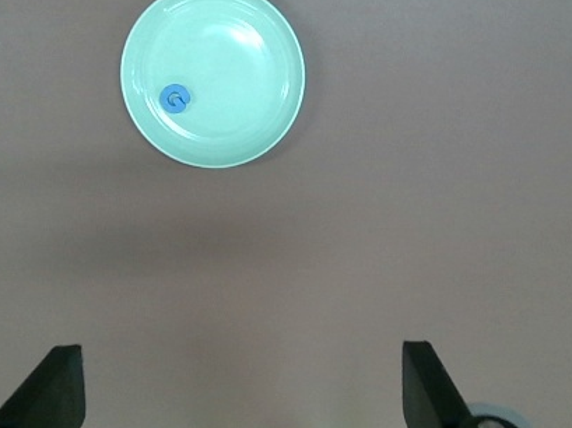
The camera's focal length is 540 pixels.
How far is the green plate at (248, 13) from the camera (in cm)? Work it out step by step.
Real size ≈ 19.9 cm
Edge pixels: (120, 75), (305, 75)
Size in pixels = 305 - 120 = 185 px
Distance = focal length × real size / size in pixels = 540 × 19.9 / 185 = 58.1 cm
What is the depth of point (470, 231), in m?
0.63
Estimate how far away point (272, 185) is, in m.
0.62
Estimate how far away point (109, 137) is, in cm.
61.9
